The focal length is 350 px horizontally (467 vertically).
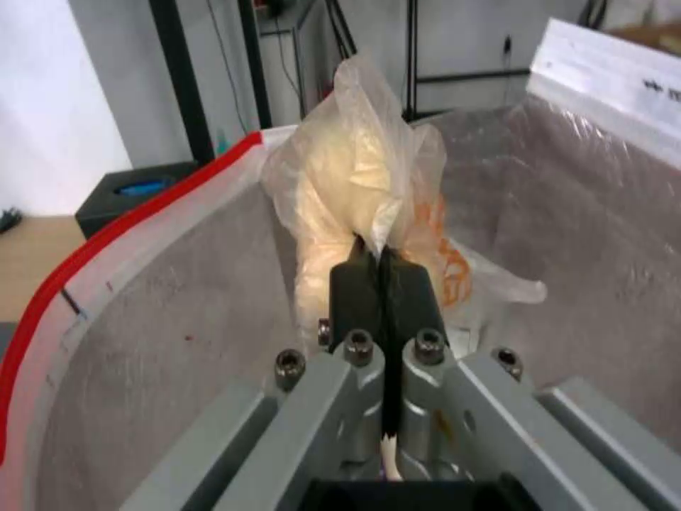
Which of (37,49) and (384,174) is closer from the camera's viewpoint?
(384,174)

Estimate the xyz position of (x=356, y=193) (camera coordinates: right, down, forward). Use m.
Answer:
(0.006, -0.019, 0.137)

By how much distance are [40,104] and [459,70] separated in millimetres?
2716

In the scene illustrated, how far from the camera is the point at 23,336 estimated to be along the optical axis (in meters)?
0.18

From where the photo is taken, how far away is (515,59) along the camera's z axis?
105.62 inches

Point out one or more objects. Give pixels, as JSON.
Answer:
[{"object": "small knotted clear bag", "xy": [355, 191]}]

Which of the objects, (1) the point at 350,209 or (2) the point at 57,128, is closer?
(1) the point at 350,209

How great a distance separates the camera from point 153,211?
8.24 inches

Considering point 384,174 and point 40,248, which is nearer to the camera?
point 384,174

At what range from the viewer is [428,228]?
151 mm

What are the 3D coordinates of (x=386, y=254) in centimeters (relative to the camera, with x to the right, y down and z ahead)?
(1.7, 0.0, 13.3)

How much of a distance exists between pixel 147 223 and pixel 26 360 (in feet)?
0.25

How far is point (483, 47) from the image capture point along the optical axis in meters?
2.65

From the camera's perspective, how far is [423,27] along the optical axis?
2.62 metres

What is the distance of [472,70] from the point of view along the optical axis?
273.8 cm

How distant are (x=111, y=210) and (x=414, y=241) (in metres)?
0.66

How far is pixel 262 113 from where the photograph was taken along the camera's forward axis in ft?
4.44

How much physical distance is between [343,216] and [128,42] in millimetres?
829
